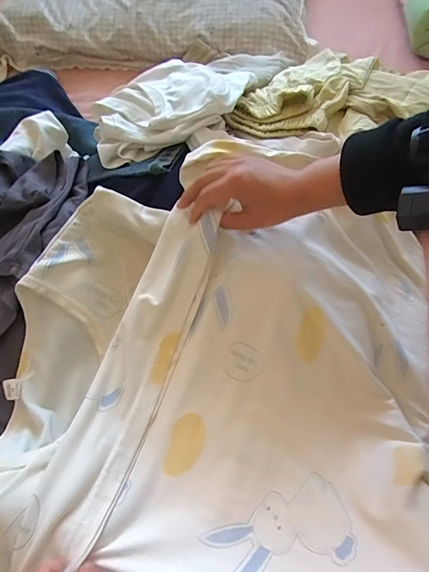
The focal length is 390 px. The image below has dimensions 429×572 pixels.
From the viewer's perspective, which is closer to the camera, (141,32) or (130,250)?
(130,250)

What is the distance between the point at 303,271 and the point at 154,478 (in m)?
0.256

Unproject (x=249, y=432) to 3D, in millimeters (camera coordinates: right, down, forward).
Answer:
(36, 150, 401)

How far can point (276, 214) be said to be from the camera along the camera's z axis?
1.339ft

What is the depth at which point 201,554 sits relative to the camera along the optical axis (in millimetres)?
329

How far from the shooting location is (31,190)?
19.58 inches

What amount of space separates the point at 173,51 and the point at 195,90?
0.374m

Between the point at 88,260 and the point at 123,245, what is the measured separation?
46 mm

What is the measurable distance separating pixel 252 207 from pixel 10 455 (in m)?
0.328

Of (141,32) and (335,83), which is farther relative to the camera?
(141,32)

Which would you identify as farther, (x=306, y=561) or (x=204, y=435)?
(x=204, y=435)

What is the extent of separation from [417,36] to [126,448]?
3.075ft

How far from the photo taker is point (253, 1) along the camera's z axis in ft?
2.664

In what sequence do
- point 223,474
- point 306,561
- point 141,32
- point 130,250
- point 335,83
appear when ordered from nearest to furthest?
1. point 306,561
2. point 223,474
3. point 130,250
4. point 335,83
5. point 141,32

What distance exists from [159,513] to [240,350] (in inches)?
6.68

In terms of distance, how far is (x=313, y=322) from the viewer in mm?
424

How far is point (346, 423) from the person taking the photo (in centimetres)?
41.0

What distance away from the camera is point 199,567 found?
0.321m

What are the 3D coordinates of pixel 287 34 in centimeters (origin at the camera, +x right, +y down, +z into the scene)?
(15.0, -51.6, 79.8)

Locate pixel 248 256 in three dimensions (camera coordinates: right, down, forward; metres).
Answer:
(0.039, -0.033, 0.441)

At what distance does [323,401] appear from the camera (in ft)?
1.370

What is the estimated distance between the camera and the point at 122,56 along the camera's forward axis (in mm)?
848

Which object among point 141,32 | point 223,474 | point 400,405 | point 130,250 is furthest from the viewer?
point 141,32
